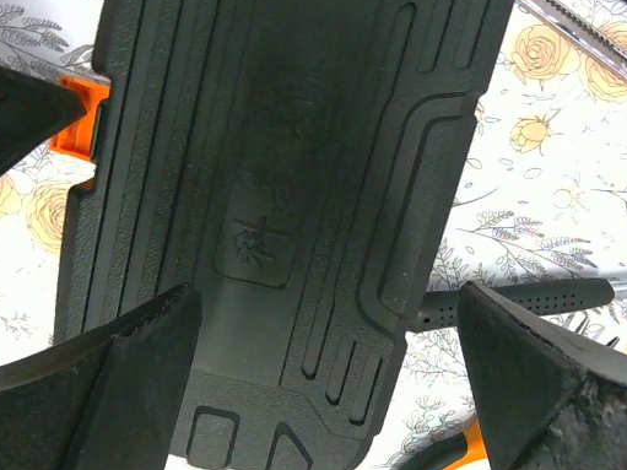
In a Cartesian frame with y pointing up over the image, would subtracting the y of the black dotted tool handle from the y of the orange latch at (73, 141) give a negative or positive number?
Answer:
positive
After a top-bottom mirror of this image, would the orange latch sit in the left or right half?
Answer:
left
Which has less clearance from the photo's bottom edge, the black dotted tool handle or the orange latch?
Answer:
the black dotted tool handle
Should a planner that only sees the left half of the picture be able to grasp the black dotted tool handle?
Answer:
no
Is the black dotted tool handle the wrong answer to 'which is more to the right in this image, the black dotted tool handle or the orange latch?'
Answer:
no
